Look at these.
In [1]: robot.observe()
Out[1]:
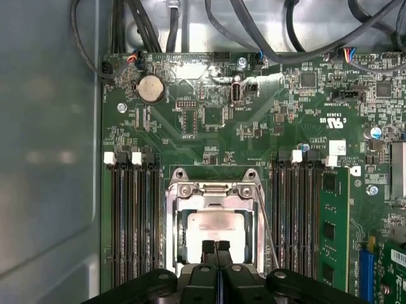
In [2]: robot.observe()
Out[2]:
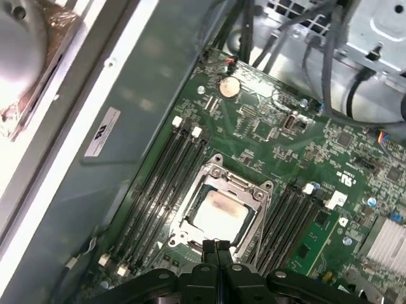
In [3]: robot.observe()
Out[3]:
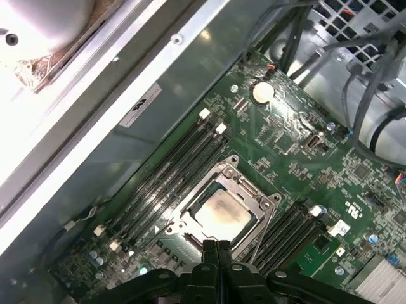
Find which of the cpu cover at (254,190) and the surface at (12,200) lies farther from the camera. the cpu cover at (254,190)
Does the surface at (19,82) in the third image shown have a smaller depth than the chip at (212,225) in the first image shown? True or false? false
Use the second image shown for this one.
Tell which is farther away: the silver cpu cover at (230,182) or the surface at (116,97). the silver cpu cover at (230,182)
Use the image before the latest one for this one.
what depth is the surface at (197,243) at approximately 241 millimeters
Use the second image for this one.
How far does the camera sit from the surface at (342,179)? approximately 243 millimeters
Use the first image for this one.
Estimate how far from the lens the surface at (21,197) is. approximately 118 millimeters
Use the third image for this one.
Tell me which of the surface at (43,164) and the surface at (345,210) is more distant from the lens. the surface at (345,210)
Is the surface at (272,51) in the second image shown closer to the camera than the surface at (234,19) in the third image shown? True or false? false
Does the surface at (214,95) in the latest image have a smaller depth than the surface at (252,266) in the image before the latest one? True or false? false
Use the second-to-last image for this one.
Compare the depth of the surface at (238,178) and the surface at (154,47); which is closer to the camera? the surface at (154,47)
